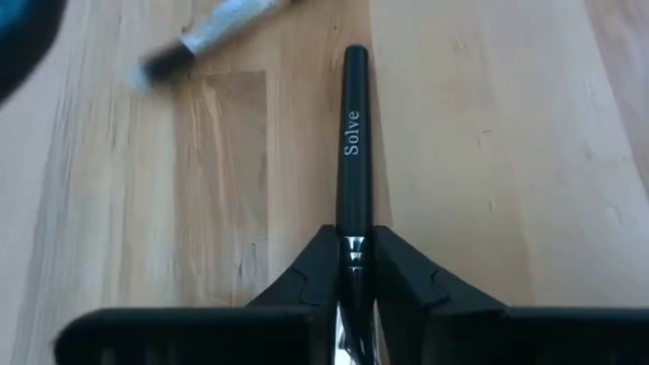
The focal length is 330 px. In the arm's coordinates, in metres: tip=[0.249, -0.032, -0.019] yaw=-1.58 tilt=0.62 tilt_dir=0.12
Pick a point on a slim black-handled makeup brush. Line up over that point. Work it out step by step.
Slim black-handled makeup brush: at (353, 152)
Going straight down, the gripper lands at: (357, 243)
Offset right in the image ≈ 0.000 m
Offset up in the image ≈ 0.026 m
Image right, in the arm's axes = (cos(yaw), sin(yaw)) = (cos(-1.58), sin(-1.58)) = (-0.009, -1.000)
Image up, in the arm's axes = (-sin(yaw), cos(yaw)) = (1.000, -0.009)
Move = offset right · image right + offset up · image up = 0.000 · (-0.009, -1.000) + 0.026 · (1.000, -0.009) = (0.026, 0.000) m
Goal = tip + move = (0.249, -0.032) + (0.026, 0.000) = (0.275, -0.032) m
Distance to move = √(0.026² + 0.000²) = 0.026 m
Already lined up (within 0.02 m)? 0.026 ≥ 0.02, so no
